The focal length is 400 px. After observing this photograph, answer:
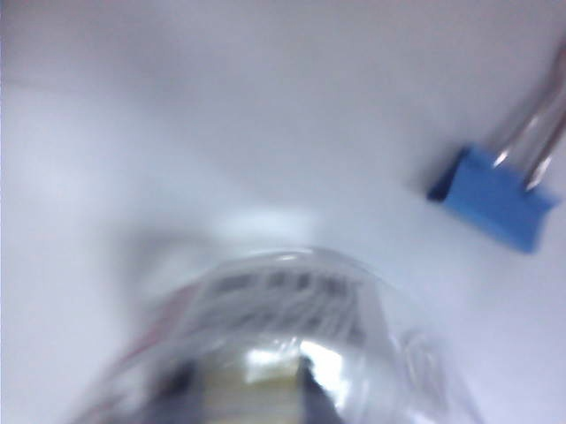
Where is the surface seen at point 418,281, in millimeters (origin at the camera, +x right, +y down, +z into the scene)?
(36, 19, 113)

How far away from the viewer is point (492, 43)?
0.298ft

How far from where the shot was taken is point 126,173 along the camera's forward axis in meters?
0.11

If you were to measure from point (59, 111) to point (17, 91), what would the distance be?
1.2cm

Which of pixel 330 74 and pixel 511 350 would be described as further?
pixel 511 350

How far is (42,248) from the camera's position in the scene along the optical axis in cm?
11.8

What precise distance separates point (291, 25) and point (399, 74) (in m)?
0.03

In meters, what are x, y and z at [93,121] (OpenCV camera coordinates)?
(-0.051, -0.024, 0.104)

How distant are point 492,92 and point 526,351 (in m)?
0.07

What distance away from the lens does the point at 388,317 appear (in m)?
0.11

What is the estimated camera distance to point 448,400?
12.2 centimetres

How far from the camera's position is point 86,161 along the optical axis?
0.354 feet

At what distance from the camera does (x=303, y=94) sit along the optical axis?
0.10 m

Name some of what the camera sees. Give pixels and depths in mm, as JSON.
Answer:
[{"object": "blue clip", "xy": [495, 199], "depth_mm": 96}]

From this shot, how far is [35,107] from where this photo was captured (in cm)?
10.4

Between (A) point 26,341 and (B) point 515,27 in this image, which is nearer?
(B) point 515,27

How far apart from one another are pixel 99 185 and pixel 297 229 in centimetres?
5.5

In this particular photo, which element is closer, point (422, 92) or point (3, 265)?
point (422, 92)
